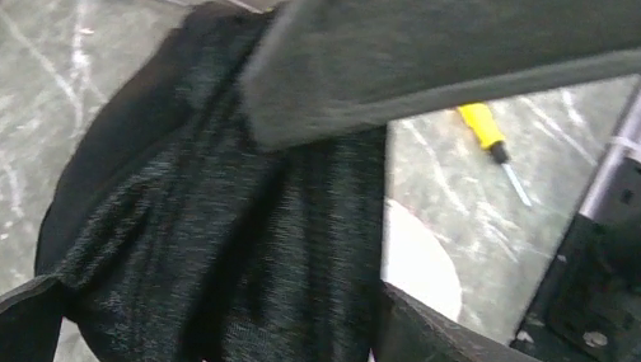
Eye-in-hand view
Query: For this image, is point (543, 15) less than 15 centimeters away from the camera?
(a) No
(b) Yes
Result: b
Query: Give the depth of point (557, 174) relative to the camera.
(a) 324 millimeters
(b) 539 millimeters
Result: b
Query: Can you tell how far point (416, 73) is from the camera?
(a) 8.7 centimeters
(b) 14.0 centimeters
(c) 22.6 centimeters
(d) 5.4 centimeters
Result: a
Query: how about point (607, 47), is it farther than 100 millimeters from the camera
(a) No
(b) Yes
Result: a
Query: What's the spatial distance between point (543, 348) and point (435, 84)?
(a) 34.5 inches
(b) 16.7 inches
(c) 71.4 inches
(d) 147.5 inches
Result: b
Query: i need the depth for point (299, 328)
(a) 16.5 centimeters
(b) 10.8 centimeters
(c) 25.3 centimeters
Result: b
